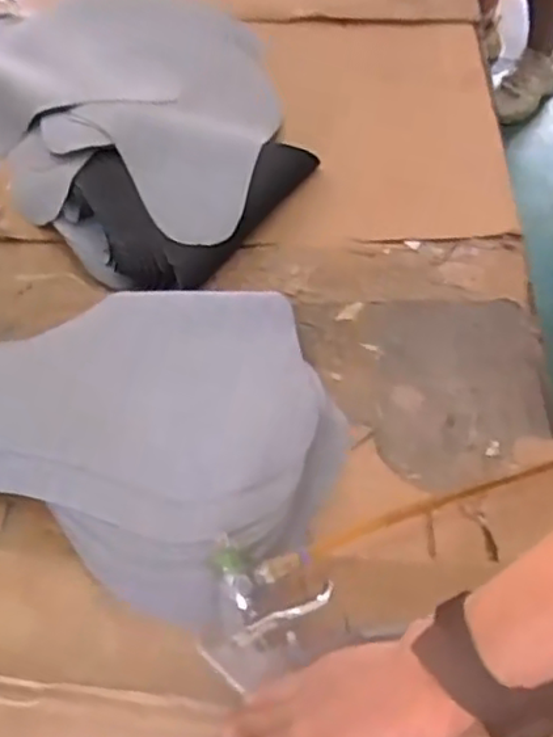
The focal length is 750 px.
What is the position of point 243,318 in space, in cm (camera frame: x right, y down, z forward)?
(-3.2, -4.6, 70.9)

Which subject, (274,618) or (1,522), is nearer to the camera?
(274,618)

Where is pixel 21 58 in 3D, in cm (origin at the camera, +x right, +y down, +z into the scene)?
(-31.0, -37.5, 92.5)

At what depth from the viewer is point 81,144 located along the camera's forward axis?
799 millimetres

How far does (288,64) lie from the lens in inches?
38.44

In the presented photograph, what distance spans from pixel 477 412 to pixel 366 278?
187mm

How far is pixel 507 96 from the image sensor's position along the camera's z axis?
2.059m

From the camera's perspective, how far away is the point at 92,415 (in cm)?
63.5

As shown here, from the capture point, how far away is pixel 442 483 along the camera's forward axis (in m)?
0.644

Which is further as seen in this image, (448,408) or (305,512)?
(448,408)

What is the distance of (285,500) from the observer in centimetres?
58.8

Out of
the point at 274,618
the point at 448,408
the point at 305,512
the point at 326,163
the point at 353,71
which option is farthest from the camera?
the point at 353,71

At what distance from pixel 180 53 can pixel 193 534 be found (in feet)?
1.999

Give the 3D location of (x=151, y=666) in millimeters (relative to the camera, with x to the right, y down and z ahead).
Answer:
(-95, 225, 554)

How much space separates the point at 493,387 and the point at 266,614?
320mm

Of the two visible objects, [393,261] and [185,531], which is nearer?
[185,531]

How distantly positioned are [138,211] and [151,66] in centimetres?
22.1

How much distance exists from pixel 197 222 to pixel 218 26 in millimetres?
333

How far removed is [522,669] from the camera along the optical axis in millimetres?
366

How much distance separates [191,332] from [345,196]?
0.291 meters

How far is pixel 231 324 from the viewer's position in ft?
2.306

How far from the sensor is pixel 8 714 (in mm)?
518

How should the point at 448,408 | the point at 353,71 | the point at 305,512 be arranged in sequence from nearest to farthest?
the point at 305,512, the point at 448,408, the point at 353,71
